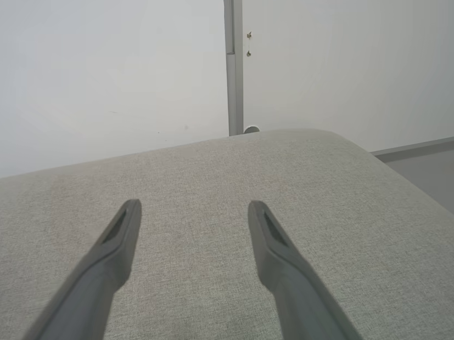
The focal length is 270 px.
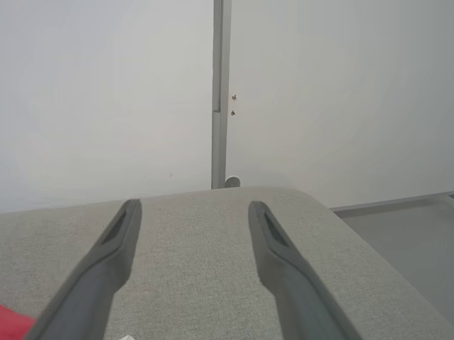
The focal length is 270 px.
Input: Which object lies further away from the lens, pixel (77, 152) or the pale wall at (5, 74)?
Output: pixel (77, 152)
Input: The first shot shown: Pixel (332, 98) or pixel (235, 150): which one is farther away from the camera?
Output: pixel (332, 98)
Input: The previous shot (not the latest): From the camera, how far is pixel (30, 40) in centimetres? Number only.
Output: 42.2
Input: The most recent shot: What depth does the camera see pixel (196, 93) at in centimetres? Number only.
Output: 56.7
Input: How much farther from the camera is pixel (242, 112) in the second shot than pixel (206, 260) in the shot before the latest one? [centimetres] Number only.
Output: 41.3
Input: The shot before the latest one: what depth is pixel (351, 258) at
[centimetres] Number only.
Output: 25.2
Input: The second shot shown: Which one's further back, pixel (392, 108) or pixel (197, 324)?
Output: pixel (392, 108)
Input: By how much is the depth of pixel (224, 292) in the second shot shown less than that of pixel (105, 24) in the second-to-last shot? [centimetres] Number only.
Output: 15.7
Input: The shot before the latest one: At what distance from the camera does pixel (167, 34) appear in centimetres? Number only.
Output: 49.0
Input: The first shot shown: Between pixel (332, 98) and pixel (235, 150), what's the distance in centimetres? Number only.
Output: 42.8
